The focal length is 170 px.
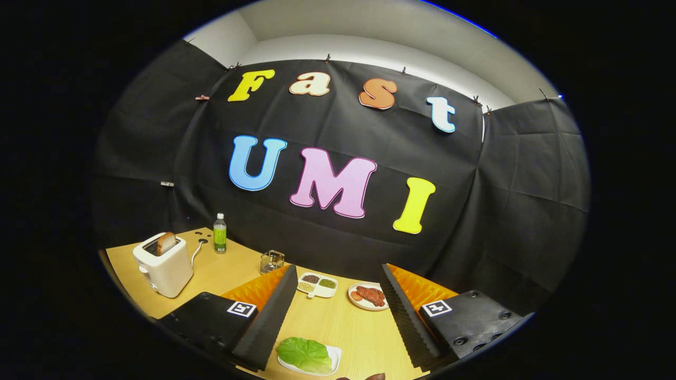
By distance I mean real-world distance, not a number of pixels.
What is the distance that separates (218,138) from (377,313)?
124.4cm

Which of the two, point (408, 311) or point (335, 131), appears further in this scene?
point (335, 131)

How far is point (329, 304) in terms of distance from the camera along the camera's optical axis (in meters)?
0.489

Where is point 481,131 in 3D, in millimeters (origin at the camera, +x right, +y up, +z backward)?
(879, 473, -753)

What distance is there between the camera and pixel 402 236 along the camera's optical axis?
30.70 inches

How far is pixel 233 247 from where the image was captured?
71.0 cm

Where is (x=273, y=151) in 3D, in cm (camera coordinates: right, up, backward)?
(-34.1, 25.5, -77.0)

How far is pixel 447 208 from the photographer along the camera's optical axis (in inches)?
30.50

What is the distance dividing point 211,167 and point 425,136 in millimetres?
1190

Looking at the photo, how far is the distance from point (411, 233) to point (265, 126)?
0.956 metres

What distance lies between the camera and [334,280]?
0.631 metres

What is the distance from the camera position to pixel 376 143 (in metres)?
0.765

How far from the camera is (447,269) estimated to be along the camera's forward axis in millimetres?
733

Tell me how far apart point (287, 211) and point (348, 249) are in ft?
1.164

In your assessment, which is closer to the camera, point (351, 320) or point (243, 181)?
point (351, 320)

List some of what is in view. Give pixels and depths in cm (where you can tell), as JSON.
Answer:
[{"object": "table", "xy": [226, 272], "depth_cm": 49.7}, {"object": "bread slice", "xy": [166, 243]}, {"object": "bottle", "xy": [219, 233], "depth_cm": 60.1}, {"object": "small glass jar", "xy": [272, 261]}, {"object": "small white tray", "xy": [335, 356]}]

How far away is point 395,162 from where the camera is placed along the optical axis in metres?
0.768
